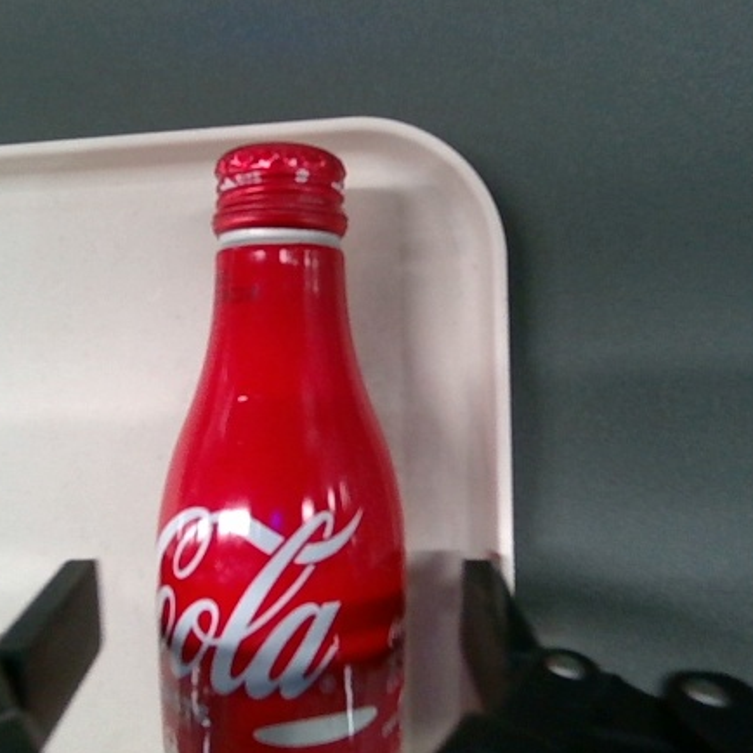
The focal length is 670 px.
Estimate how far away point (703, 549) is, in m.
0.16
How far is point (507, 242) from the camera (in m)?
0.17
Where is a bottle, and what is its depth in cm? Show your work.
Location: (281, 521)
Edges: (174, 453), (387, 453)
Apparent size = 387 − 174 = 213 px
True size ≈ 4.4 cm
Distance = focal length × true size / apparent size = 670 × 4.4 / 213 = 13.8 cm
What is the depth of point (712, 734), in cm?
8.3
